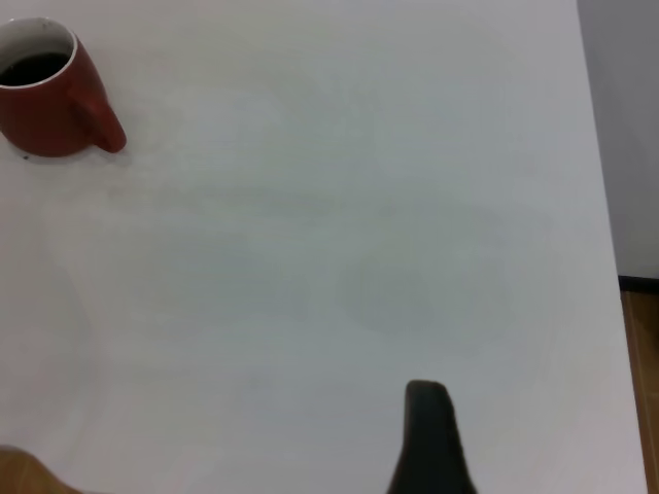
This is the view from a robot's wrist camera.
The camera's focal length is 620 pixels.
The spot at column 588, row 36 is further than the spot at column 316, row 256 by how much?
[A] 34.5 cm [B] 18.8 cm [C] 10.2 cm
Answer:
[A] 34.5 cm
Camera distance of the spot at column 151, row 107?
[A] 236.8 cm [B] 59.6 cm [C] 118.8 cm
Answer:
[B] 59.6 cm
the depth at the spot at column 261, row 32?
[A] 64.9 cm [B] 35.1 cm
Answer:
[A] 64.9 cm
